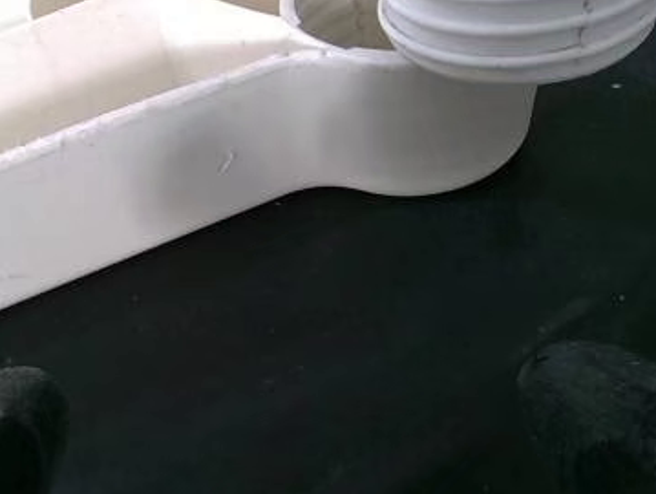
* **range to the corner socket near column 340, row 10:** 19.4 cm
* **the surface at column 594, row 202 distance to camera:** 18.9 cm
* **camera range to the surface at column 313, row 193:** 19.9 cm
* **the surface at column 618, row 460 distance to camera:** 7.8 cm
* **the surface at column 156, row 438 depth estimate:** 15.4 cm
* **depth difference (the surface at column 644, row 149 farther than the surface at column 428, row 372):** 3.9 cm
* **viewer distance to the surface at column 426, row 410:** 15.5 cm
